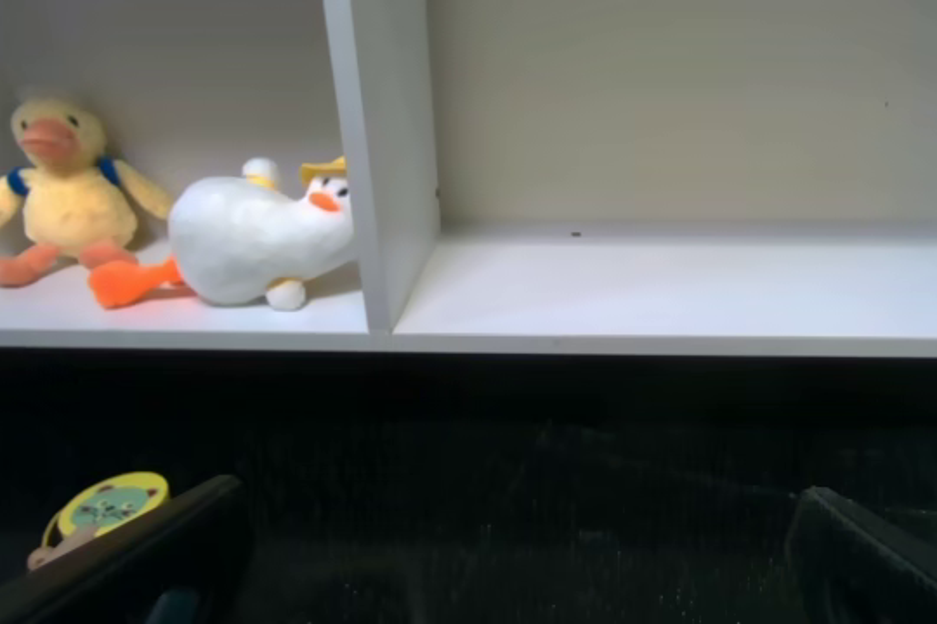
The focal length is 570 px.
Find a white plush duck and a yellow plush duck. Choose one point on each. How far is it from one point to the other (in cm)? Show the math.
White plush duck: at (255, 234), depth ≈ 32.8 cm
Yellow plush duck: at (45, 174), depth ≈ 38.8 cm
Offset across the image ≈ 18.1 cm
Depth offset = 38.8 - 32.8 = 6.0 cm
Total distance = √(offset across the image² + depth offset²) = √(18.1² + 6.0²) = 19.1 cm
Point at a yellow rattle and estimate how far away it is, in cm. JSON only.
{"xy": [108, 510], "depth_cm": 29.7}
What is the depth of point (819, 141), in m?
0.44
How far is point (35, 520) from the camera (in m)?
0.31
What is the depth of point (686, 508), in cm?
30.9
